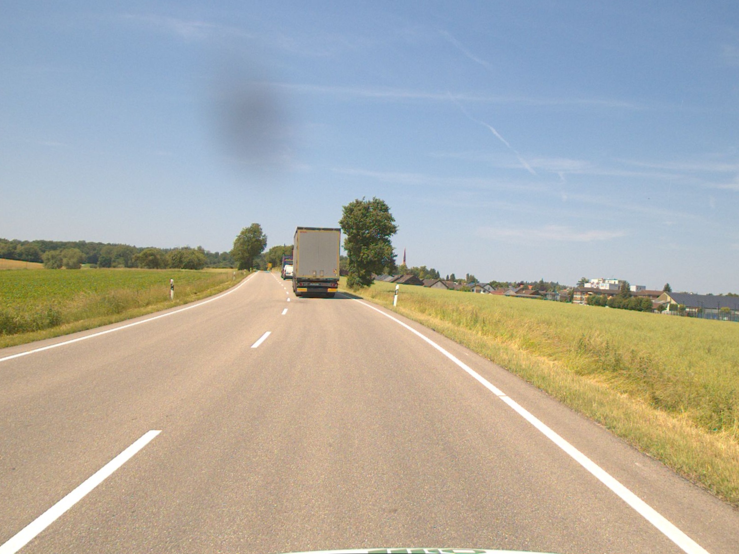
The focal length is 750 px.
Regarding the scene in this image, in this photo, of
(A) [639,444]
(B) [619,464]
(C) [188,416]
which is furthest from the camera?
(C) [188,416]

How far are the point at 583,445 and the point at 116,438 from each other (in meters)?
4.33

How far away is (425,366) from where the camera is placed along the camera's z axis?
491 inches

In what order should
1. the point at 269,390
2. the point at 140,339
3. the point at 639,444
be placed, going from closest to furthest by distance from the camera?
the point at 639,444 < the point at 269,390 < the point at 140,339

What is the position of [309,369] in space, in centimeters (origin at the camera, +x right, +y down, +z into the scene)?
(-96, 141, 1202)

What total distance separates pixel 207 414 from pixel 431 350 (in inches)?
298

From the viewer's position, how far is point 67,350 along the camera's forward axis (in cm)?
1438

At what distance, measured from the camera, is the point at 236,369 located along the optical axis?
11887mm

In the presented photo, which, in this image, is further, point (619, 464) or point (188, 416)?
point (188, 416)

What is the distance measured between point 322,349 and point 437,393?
5.68 m

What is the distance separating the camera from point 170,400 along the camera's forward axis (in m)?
8.98

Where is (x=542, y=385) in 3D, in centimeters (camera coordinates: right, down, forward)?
(241, 144, 1035)

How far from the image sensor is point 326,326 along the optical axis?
21.5 metres

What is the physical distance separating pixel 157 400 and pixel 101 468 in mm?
3231

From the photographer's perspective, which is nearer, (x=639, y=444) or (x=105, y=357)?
(x=639, y=444)

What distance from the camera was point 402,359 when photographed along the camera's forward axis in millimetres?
13479

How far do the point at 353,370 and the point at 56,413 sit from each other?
4.83 meters

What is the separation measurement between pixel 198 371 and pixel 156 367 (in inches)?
36.9

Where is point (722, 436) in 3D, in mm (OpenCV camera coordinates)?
(3913, 1688, 8181)

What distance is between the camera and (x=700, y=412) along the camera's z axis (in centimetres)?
1039

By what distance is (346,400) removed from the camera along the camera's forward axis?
360 inches

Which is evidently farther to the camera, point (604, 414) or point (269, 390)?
point (269, 390)

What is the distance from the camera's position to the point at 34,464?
5.99m
